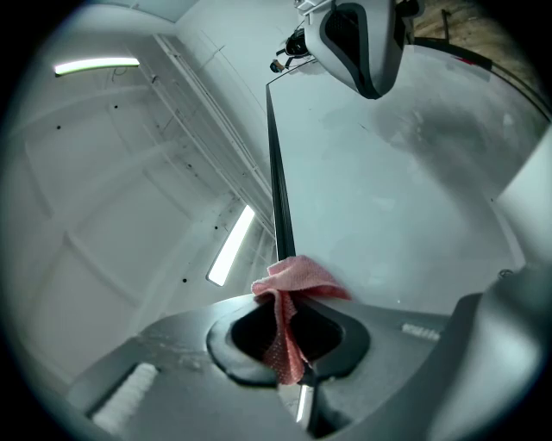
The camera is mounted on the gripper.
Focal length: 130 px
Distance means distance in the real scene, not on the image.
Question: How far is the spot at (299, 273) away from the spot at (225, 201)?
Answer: Roughly 274 cm

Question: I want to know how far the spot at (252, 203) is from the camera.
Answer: Roughly 275 cm

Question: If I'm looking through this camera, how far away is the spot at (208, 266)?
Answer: Roughly 189 cm

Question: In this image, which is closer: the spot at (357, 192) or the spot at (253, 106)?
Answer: The spot at (357, 192)

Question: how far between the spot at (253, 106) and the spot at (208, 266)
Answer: Roughly 289 cm

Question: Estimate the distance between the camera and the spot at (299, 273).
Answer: Roughly 11 cm

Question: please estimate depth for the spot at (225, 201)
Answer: Roughly 257 cm

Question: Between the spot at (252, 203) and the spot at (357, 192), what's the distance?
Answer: Roughly 272 cm

